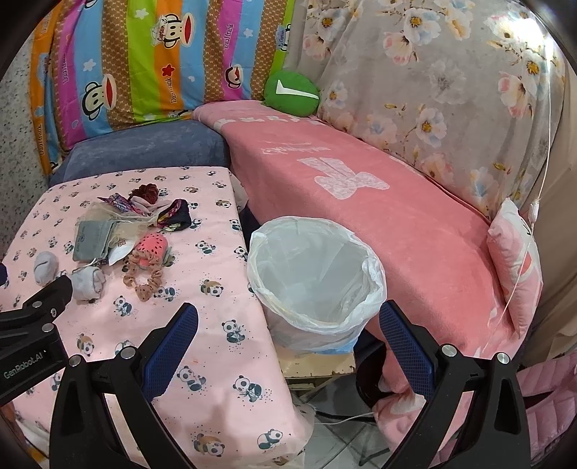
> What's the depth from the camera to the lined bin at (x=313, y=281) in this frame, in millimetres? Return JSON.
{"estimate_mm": 566}
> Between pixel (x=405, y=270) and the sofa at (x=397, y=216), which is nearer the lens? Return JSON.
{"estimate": "pixel (x=405, y=270)"}
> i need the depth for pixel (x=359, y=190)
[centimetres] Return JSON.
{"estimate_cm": 59.4}
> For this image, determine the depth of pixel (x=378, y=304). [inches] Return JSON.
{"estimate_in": 13.5}
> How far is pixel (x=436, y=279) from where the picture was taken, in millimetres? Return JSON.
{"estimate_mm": 400}
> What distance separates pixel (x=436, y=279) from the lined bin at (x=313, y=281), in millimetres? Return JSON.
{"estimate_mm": 304}
